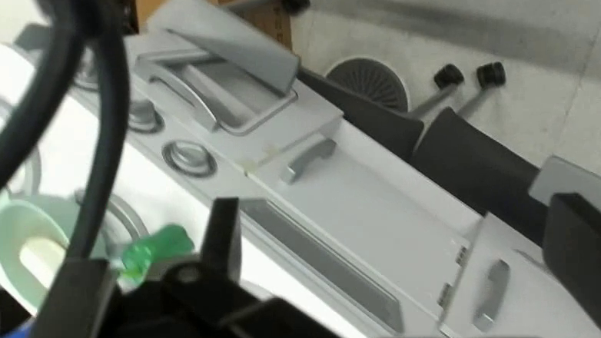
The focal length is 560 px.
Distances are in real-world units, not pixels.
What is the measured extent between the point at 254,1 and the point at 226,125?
22.30 inches

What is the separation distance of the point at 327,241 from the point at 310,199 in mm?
66

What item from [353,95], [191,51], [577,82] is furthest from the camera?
[577,82]

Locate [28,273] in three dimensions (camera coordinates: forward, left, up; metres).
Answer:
(0.568, 0.274, -0.105)

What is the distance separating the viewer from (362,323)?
497mm

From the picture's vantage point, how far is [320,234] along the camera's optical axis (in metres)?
0.574

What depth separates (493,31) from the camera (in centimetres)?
122.9

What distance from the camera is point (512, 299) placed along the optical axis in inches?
25.41

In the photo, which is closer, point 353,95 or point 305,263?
point 305,263

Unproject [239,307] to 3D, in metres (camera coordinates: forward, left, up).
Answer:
(0.099, 0.011, -0.024)

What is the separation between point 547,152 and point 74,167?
40.65 inches

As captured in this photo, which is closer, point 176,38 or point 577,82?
point 176,38

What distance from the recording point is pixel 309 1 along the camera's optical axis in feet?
4.527

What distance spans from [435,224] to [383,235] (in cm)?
11.0

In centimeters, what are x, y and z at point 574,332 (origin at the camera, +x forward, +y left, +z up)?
(65.6, -31.5, -18.8)

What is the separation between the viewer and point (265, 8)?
1.212 meters

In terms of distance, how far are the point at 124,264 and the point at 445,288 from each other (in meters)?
0.330

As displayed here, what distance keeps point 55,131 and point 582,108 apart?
105.6cm

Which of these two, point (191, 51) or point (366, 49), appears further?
point (366, 49)

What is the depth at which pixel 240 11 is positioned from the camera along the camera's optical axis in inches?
43.01

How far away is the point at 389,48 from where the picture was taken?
1337 millimetres

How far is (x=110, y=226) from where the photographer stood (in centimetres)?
56.9

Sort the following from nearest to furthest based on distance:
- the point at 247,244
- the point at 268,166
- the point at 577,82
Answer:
the point at 247,244 → the point at 268,166 → the point at 577,82
